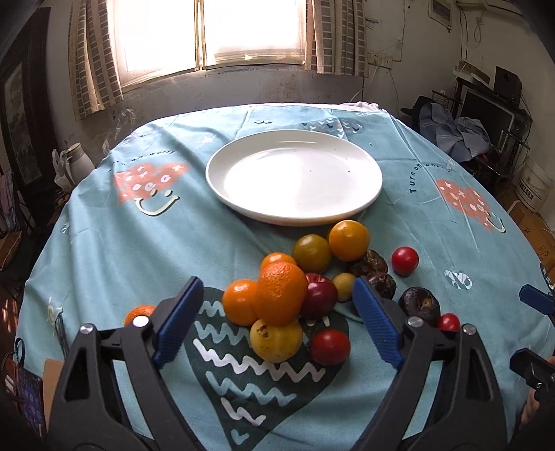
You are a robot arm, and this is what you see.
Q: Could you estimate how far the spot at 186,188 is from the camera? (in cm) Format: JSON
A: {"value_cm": 29.7}
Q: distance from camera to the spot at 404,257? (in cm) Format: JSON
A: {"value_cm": 18.9}
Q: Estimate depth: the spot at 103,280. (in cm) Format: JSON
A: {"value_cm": 17.7}
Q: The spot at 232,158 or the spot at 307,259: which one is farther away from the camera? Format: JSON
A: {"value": "spot at 232,158"}
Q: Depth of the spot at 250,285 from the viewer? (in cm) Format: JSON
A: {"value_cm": 16.3}
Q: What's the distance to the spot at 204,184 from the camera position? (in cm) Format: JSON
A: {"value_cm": 30.1}
